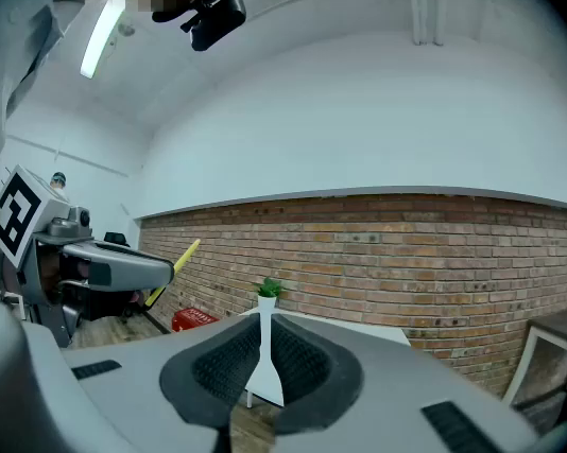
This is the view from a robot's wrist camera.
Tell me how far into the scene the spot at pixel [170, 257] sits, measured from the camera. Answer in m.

The camera sees the spot at pixel [170, 257] at a depth of 1.61 m.

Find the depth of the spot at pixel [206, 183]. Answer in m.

The spot at pixel [206, 183] sits 1.27 m from the camera.

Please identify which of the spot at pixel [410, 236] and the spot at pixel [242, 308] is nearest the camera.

In the depth comparison of the spot at pixel [410, 236] and the spot at pixel [242, 308], the closer one is the spot at pixel [410, 236].

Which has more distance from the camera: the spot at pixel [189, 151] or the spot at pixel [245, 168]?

Between the spot at pixel [189, 151] and the spot at pixel [245, 168], the one that lies farther from the camera is the spot at pixel [189, 151].

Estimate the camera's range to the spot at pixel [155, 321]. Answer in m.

The estimated depth of the spot at pixel [155, 321] from the camera is 1.57 m.

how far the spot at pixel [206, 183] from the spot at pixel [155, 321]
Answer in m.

The 3D distance between the spot at pixel [206, 183] and the spot at pixel [155, 321] comes to 2.02 m.

